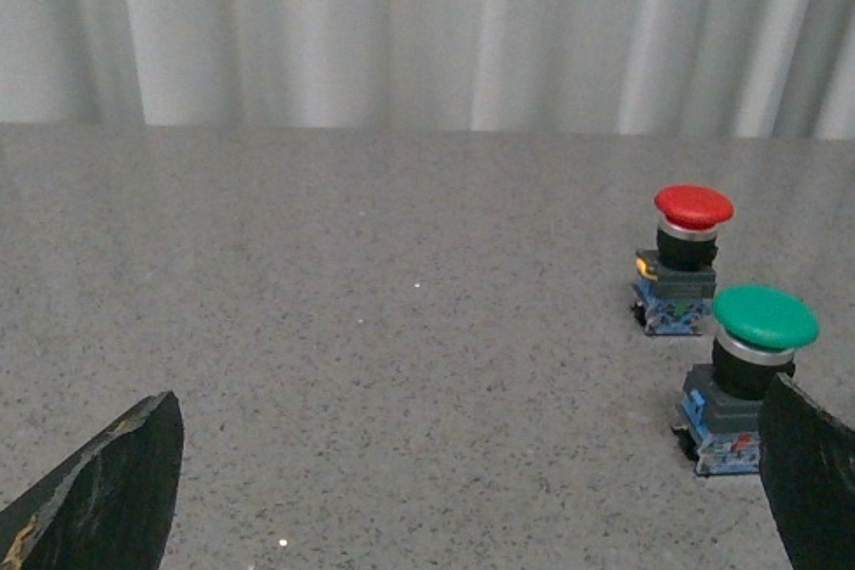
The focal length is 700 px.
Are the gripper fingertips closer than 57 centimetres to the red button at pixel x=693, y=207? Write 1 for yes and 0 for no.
1
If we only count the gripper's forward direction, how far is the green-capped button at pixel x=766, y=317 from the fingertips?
The green-capped button at pixel x=766, y=317 is 14.1 centimetres ahead.
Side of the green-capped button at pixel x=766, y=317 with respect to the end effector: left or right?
Easy: right.
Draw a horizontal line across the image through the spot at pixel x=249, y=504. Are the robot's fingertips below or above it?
In the image, the robot's fingertips are above the spot at pixel x=249, y=504.
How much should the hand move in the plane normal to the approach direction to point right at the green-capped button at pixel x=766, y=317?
It's 13.3 centimetres to the right and 8.1 centimetres down in the gripper's frame.
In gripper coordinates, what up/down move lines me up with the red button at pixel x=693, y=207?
For the arm to point straight at the red button at pixel x=693, y=207, its up/down shift in the gripper's frame is 8.1 centimetres down.
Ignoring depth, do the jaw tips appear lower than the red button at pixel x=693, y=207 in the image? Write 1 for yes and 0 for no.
1.
